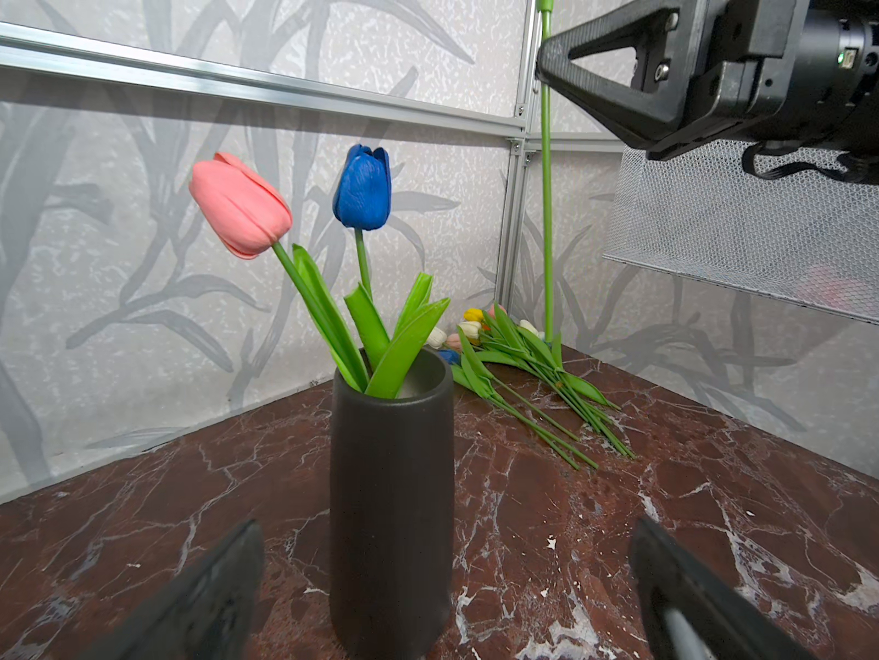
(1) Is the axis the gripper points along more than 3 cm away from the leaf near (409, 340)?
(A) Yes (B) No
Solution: B
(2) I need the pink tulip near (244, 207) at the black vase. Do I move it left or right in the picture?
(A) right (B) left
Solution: A
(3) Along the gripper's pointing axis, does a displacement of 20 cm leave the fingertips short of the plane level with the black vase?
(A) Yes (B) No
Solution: B
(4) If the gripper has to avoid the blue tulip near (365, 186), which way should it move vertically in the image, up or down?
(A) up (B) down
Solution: B
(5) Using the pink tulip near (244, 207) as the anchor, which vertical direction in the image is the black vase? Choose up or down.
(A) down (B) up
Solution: A
